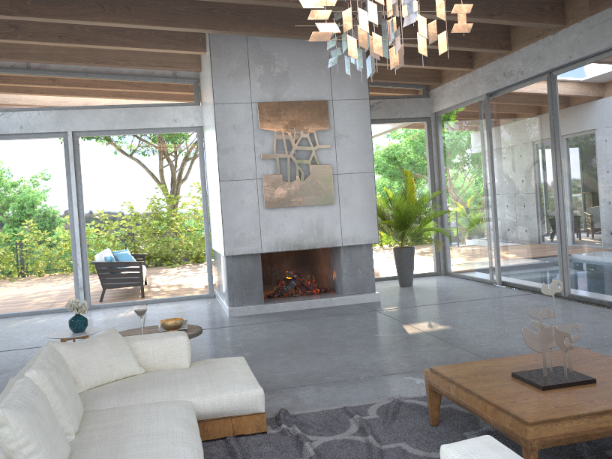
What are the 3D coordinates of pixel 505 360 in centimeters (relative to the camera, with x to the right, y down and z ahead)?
(116, 76, 388)

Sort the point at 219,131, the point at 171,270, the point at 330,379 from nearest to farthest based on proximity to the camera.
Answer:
the point at 330,379 → the point at 219,131 → the point at 171,270

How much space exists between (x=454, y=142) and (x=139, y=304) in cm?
552

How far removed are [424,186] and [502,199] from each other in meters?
2.04

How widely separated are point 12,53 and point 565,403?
28.8 feet

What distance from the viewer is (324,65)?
28.2 feet

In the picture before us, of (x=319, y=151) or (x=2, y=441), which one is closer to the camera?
(x=2, y=441)

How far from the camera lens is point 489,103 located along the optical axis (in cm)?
940

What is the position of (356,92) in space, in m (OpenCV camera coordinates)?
(0.67, -1.80, 8.70)

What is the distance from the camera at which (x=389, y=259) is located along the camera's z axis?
11105 mm

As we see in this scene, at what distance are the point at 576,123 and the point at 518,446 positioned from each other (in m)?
5.14

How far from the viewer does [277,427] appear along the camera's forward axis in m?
4.02

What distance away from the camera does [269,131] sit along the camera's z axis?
8458mm

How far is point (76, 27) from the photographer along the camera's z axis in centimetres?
838

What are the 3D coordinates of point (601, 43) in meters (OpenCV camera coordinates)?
(3.07, -1.92, 6.82)

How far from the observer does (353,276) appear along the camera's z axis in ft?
29.1

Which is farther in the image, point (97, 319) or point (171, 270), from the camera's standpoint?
point (171, 270)

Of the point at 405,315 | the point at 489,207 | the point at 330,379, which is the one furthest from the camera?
the point at 489,207

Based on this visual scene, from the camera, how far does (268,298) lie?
29.8 ft

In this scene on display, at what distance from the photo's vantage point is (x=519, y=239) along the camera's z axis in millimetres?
9005

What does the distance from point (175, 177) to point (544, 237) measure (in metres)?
5.48

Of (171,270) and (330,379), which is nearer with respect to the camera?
(330,379)

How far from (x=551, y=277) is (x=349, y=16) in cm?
629
